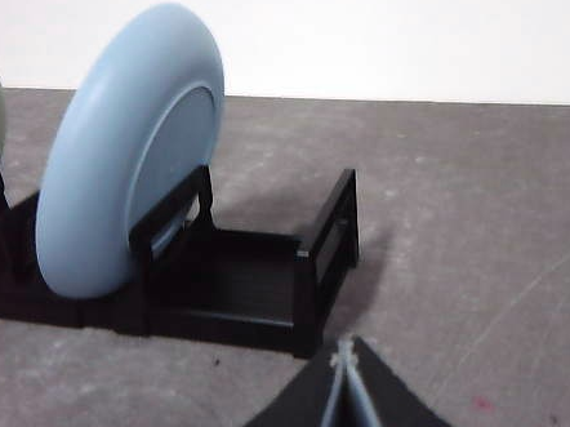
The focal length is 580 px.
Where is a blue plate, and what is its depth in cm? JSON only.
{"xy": [142, 121], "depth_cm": 30.9}
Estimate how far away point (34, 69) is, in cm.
90.9
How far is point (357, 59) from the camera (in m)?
0.789
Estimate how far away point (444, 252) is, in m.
0.459
